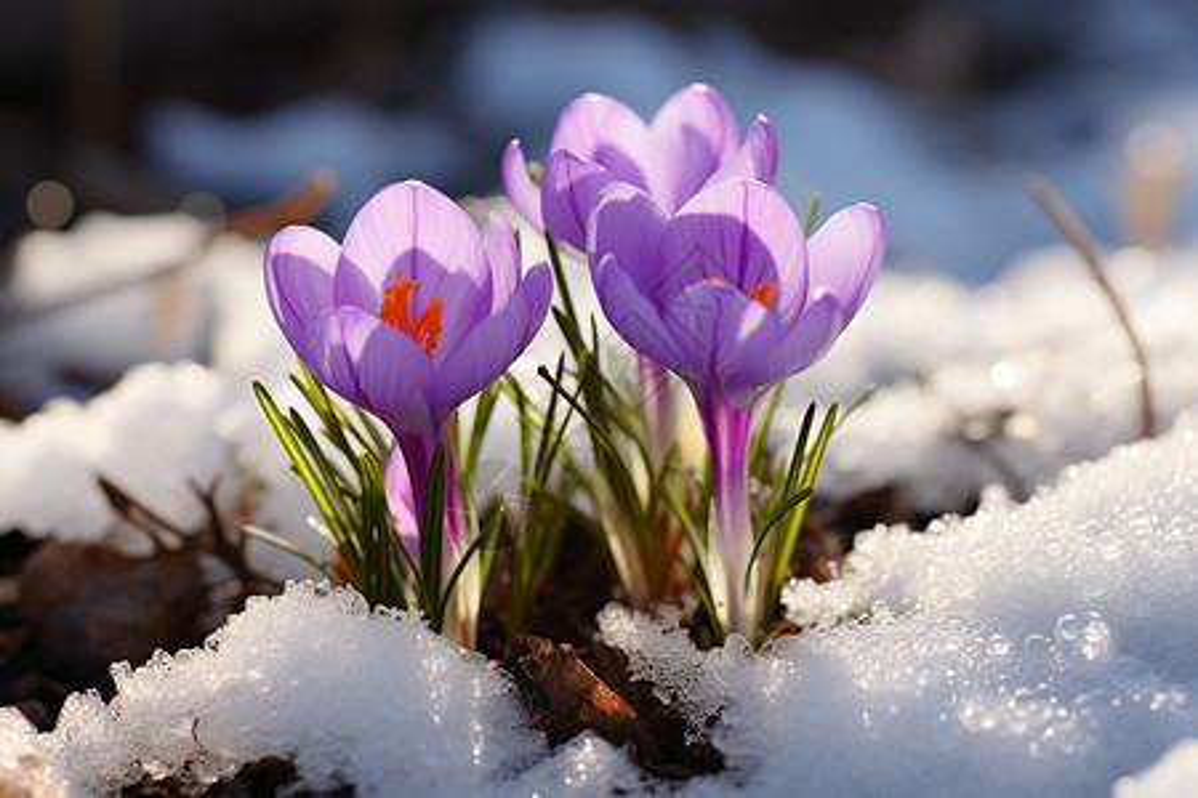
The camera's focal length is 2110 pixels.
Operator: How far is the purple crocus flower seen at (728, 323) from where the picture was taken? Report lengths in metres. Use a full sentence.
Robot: The range from the camera to the purple crocus flower seen at (728, 323) is 0.326 metres.
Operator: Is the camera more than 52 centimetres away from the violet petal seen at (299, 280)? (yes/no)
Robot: No.
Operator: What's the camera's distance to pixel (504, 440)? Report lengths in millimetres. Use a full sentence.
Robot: Looking through the camera, pixel (504, 440) is about 452 millimetres away.
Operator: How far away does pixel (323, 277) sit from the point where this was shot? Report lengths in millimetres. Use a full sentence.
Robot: The camera is separated from pixel (323, 277) by 346 millimetres.
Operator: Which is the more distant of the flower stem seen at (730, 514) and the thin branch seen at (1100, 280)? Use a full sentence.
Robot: Ranking the flower stem seen at (730, 514) and the thin branch seen at (1100, 280) by depth, the farther comes out as the thin branch.
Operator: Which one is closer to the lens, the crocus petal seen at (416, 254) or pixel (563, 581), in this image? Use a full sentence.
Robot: In the comparison between the crocus petal seen at (416, 254) and pixel (563, 581), the closer to the camera is the crocus petal seen at (416, 254).
